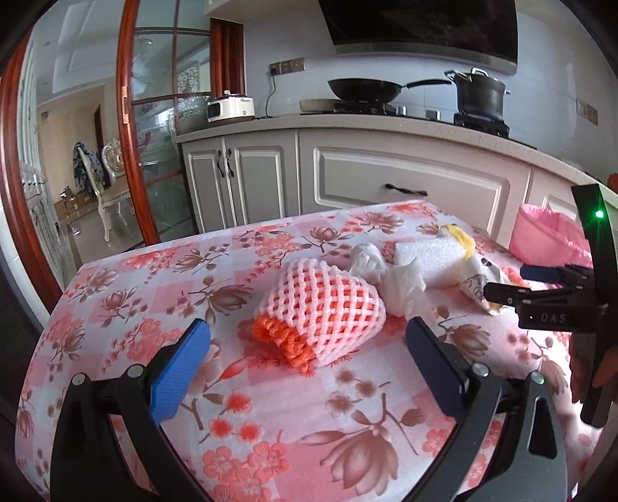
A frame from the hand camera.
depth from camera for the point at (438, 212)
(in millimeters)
469 millimeters
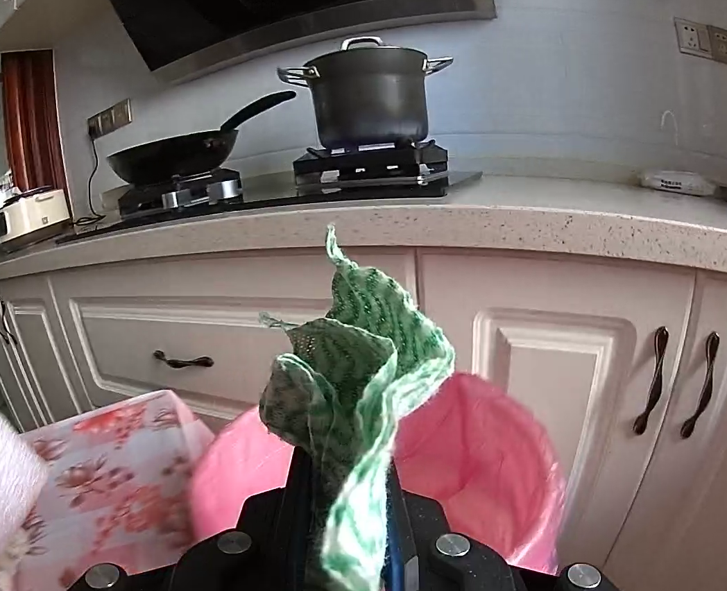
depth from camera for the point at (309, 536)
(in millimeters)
81 millimeters
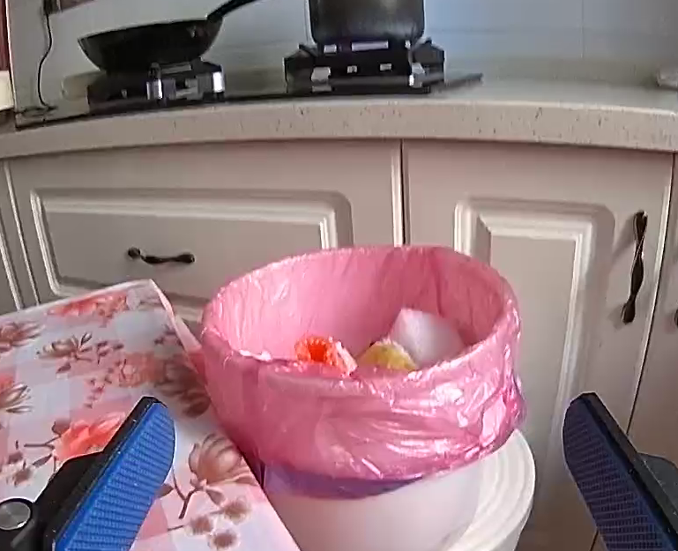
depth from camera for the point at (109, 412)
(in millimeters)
408 millimeters
